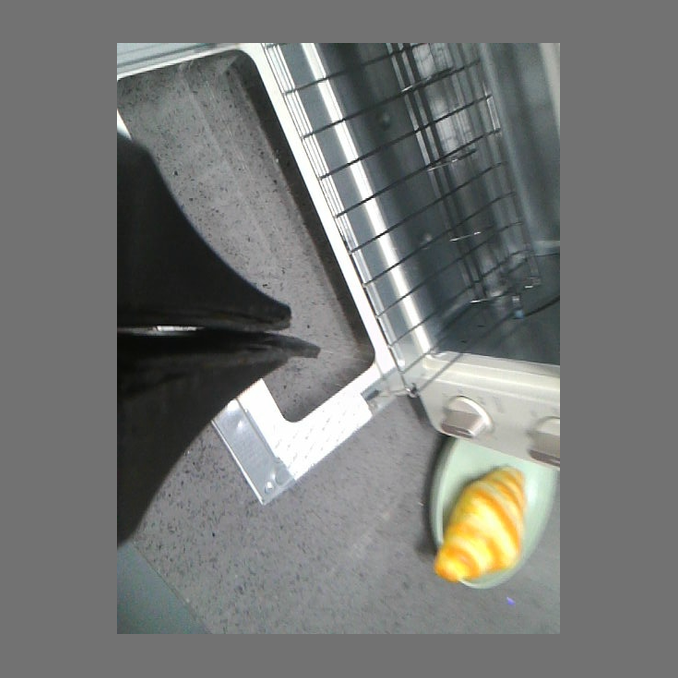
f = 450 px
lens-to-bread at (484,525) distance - 414 millimetres
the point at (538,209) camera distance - 430 millimetres
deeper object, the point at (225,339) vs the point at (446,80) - The point at (446,80)
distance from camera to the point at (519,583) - 560 millimetres
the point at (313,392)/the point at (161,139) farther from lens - The point at (313,392)
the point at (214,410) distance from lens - 83 millimetres
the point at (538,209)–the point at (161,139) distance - 327 millimetres
